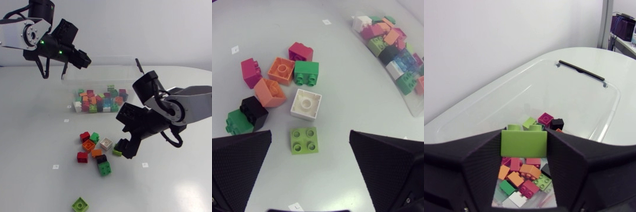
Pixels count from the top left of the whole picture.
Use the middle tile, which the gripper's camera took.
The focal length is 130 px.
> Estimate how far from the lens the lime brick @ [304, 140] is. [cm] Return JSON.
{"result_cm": 15.2}
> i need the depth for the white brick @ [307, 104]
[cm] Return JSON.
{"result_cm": 17.0}
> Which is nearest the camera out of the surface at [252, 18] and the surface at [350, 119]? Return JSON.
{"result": "surface at [350, 119]"}
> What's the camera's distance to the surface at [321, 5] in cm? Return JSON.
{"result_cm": 27.4}
